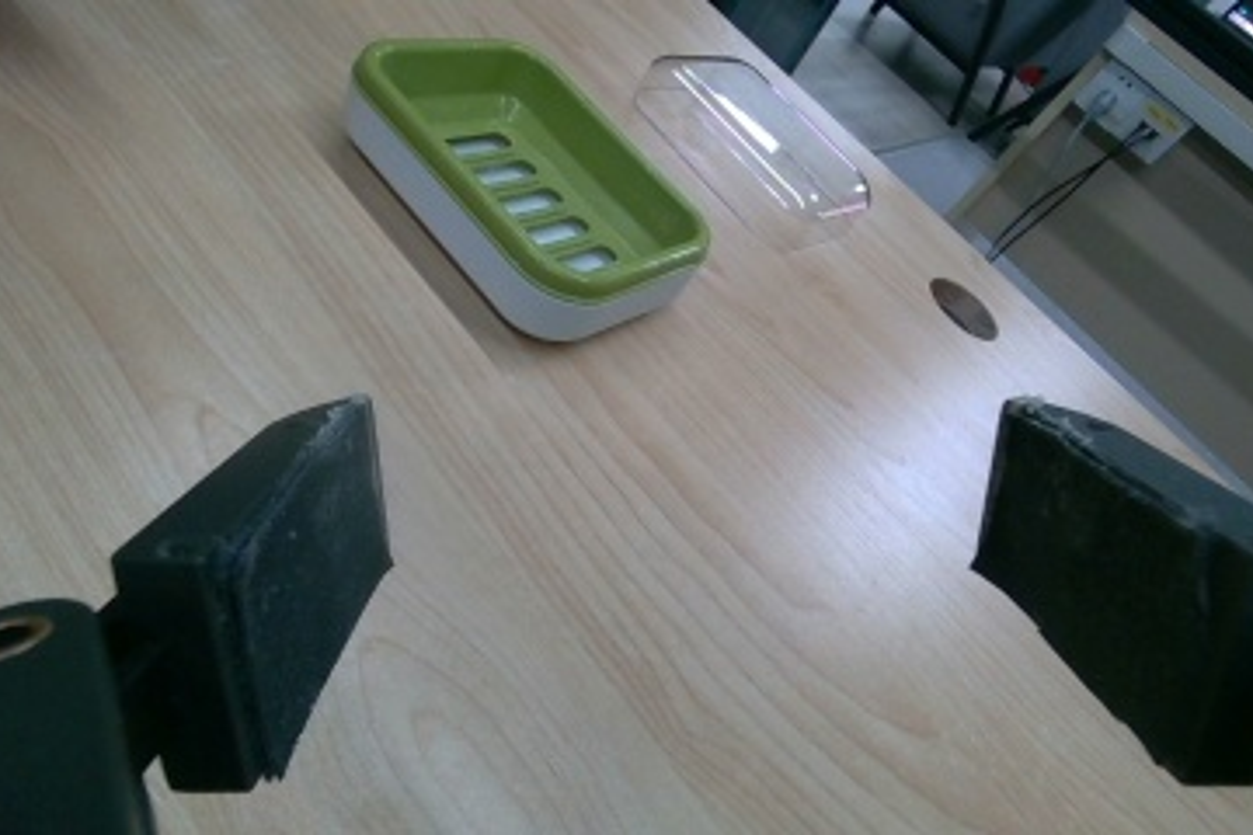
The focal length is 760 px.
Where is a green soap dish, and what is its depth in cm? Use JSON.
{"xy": [576, 234], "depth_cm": 30.2}
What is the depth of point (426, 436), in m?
0.223
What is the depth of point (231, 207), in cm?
24.4
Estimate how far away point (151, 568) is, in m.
0.061
